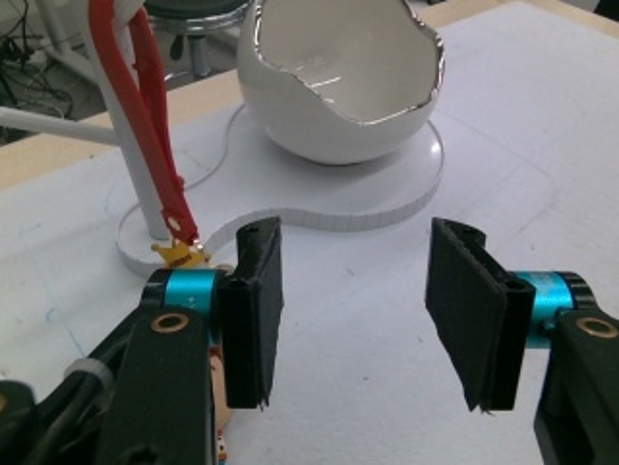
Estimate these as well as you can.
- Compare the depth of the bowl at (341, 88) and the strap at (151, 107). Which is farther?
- The bowl is more distant.
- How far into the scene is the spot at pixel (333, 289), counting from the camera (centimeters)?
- Its depth is about 25 centimeters.
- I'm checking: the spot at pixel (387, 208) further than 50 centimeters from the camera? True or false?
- False
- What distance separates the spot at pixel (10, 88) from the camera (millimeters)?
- The camera is 1511 millimeters from the spot at pixel (10, 88).
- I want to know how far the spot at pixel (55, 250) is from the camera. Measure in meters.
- 0.25 meters or so.
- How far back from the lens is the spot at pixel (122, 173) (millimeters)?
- Depth: 300 millimeters.
